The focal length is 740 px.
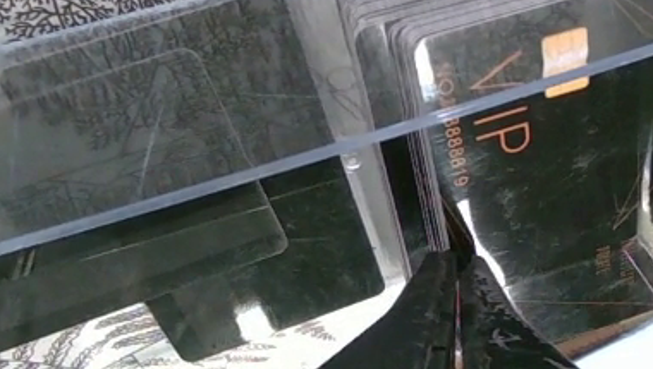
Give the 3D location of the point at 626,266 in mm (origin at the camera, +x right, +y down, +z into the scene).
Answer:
(67, 19, 157)

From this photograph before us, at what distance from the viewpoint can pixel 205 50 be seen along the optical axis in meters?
0.139

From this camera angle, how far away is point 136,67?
0.139 meters

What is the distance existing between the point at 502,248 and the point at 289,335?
0.079 m

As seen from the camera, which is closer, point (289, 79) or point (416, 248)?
point (289, 79)

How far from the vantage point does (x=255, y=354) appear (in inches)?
8.14

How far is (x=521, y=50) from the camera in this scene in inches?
4.63

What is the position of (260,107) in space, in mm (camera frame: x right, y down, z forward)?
(-10, -13, 126)

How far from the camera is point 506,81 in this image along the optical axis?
0.114 m

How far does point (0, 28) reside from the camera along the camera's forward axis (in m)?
0.146

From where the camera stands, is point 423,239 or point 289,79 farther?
point 423,239

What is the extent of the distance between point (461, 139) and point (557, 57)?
2.2 centimetres

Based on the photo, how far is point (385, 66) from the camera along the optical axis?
4.90 inches

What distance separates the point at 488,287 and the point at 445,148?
0.026 meters

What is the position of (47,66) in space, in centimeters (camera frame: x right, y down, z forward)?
(-4.9, -2.1, 14.4)

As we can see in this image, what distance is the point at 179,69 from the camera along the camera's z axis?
137 millimetres

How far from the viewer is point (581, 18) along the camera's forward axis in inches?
4.74

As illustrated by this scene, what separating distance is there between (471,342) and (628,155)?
6.2 centimetres

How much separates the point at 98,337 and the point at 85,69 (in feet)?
0.254
